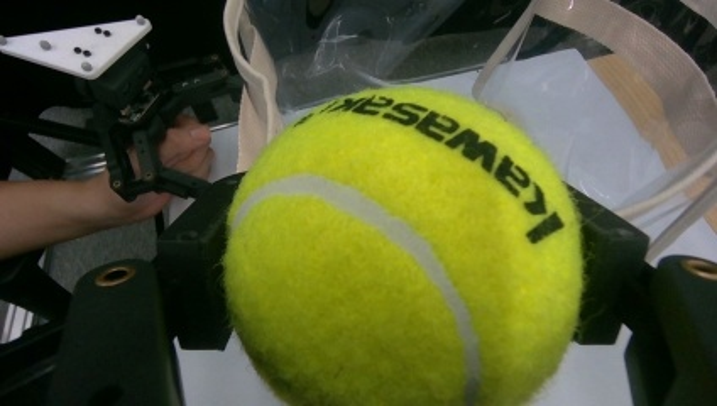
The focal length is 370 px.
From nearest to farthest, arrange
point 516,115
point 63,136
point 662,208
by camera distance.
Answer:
1. point 662,208
2. point 516,115
3. point 63,136

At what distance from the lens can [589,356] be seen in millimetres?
288

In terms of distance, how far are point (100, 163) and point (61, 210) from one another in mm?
1148

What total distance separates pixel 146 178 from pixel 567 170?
1.230ft

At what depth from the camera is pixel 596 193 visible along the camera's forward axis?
346mm

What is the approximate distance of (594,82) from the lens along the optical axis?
1.367 ft

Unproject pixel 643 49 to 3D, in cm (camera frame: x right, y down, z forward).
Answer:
(19.4, -10.4, 24.8)

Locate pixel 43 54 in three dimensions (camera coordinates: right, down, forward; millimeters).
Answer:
(-211, -99, 244)

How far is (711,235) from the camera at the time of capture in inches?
12.64

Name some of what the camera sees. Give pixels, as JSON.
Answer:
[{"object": "ball", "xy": [398, 254]}]

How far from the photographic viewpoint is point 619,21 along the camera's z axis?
0.25 meters

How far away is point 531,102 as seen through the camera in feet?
1.35

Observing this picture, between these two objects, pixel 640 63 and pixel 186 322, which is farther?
pixel 640 63

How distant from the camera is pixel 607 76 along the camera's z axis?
0.42 m

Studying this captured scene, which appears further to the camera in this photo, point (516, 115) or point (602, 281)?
point (516, 115)

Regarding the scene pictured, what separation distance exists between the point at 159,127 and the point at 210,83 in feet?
0.18

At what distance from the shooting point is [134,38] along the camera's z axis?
264 millimetres

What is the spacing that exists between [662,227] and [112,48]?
1.544ft
